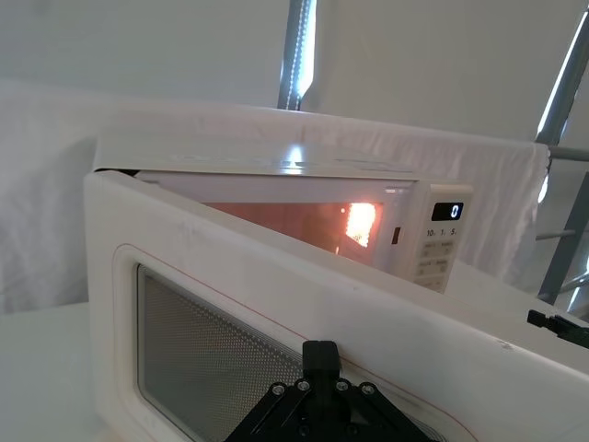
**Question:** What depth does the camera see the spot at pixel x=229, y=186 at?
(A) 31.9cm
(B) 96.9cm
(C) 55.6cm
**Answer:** A

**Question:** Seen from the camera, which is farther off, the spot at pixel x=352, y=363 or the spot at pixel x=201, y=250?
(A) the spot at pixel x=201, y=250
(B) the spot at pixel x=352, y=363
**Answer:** A

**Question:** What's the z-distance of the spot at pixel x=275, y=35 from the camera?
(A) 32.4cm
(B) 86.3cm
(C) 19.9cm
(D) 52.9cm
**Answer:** B

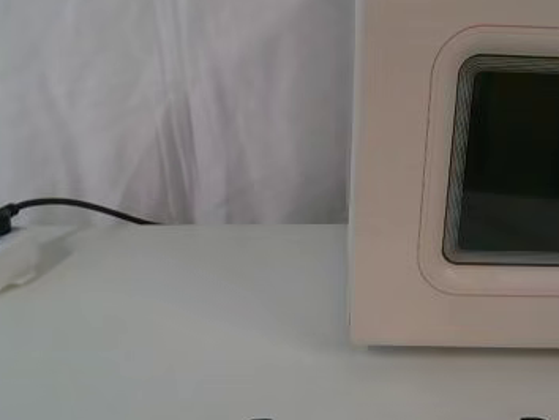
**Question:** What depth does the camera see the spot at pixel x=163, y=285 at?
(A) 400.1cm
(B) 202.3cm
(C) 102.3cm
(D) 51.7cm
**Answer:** D

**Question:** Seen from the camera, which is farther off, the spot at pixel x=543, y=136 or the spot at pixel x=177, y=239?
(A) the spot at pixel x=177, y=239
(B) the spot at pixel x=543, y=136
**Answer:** A

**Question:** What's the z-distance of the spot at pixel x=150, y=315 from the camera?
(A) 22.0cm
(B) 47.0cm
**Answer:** B

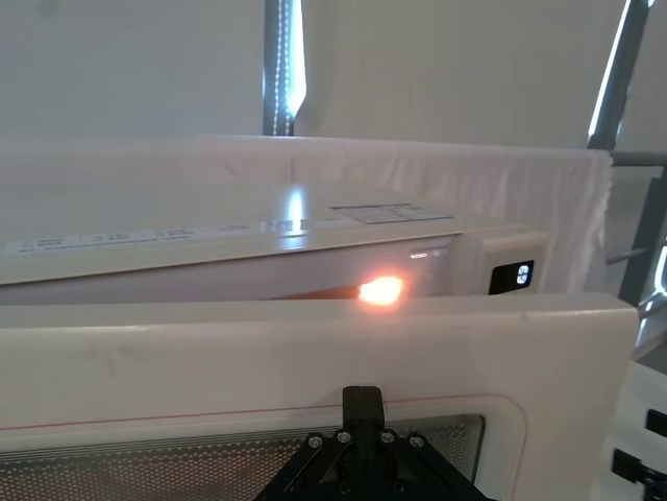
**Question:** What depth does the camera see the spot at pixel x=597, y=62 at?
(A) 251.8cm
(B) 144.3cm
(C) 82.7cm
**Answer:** B

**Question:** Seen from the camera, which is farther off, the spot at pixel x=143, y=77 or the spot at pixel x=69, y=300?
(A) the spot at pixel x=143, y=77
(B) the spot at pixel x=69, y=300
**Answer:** A

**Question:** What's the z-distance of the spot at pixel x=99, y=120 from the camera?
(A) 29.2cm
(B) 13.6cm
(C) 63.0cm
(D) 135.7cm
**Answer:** C

